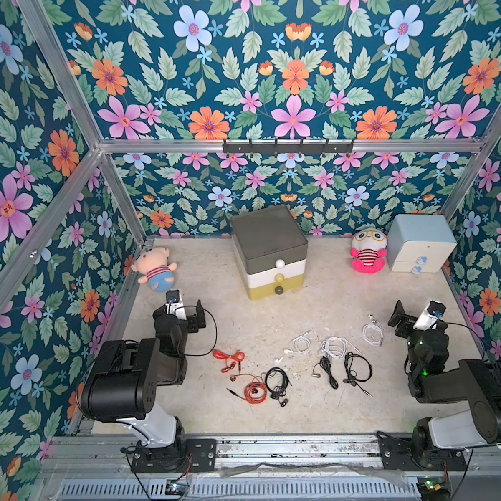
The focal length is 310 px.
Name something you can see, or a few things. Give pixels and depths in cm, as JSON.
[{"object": "white blue mini drawer cabinet", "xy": [408, 244], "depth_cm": 100.5}, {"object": "pink pig plush toy", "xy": [152, 262], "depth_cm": 105.9}]
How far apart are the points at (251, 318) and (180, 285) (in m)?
0.293
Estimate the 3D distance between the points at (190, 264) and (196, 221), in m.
0.181
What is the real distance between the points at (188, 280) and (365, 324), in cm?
62.7
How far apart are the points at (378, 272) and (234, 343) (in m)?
0.561
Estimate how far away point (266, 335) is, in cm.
96.3
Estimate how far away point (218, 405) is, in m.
0.834
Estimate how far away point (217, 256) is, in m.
1.171
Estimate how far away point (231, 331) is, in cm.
97.6
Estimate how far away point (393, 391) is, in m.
0.855
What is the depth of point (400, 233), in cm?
102.8
